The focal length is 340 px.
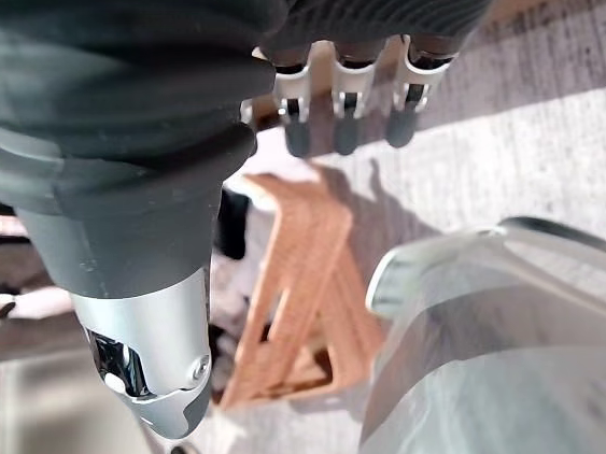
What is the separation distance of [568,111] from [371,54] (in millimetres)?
385

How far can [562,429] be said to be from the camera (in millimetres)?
75

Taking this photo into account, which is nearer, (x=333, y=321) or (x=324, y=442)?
(x=333, y=321)

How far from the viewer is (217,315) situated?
0.446 m

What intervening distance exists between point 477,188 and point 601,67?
166mm

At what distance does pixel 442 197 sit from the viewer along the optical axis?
1.552 ft

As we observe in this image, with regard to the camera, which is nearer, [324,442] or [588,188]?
[588,188]

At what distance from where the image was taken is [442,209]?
1.551ft

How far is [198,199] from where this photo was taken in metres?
0.061

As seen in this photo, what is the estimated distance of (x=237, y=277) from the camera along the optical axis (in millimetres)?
441

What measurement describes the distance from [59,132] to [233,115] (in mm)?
28

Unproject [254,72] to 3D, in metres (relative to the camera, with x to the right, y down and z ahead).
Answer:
(-0.009, -0.028, 0.063)

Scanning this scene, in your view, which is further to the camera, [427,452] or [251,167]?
[251,167]

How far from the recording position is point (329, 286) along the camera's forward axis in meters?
0.453

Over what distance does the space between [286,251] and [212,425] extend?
0.711 m

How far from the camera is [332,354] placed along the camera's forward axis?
423 mm

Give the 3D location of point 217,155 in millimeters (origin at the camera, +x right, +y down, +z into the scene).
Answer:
(-15, -13, 61)
